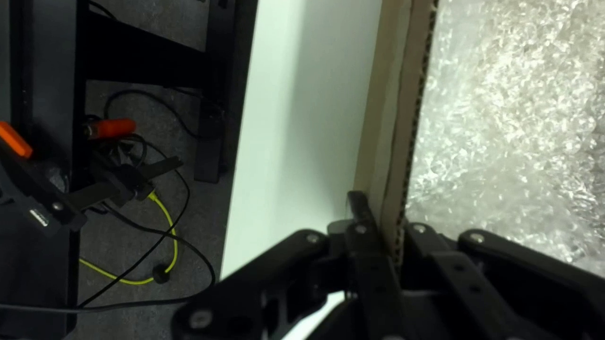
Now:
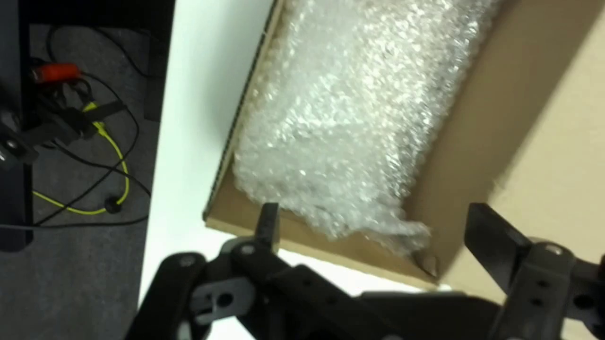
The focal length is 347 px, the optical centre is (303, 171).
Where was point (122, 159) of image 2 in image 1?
[172, 226]
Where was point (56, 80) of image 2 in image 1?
[111, 137]
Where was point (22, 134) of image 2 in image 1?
[71, 195]
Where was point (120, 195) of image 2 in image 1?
[169, 263]
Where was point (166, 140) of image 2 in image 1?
[246, 190]
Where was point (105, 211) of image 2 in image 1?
[153, 281]
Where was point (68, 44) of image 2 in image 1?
[124, 113]
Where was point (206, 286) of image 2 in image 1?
on the gripper
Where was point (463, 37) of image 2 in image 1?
out of view
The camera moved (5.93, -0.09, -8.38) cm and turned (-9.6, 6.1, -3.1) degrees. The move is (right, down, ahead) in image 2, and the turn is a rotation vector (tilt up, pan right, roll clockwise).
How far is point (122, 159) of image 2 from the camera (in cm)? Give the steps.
In image 1: (172, 226)
Lens distortion: small
Corrected for the turn = (172, 226) rotated by (9.6, -6.1, 3.1) degrees = (128, 160)
Disparity in x = 128 - 122 = 6 px, too small to triangulate
Depth ≈ 113.1 cm
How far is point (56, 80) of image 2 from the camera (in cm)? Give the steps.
In image 1: (111, 137)
Lens distortion: small
Corrected for the turn = (111, 137) rotated by (9.6, -6.1, 3.1) degrees = (55, 59)
Disparity in y = 59 - 80 = -21 px
Pixels from centre = 59 - 171 = -112 px
Depth = (focal length · move down - pixels from centre · move ahead) / disparity = (347 · (-0.09) - (-112) · (-8.38)) / (-21) = (-31.23 - 938.56) / (-21) = -969.79 / (-21) = 46.2 cm
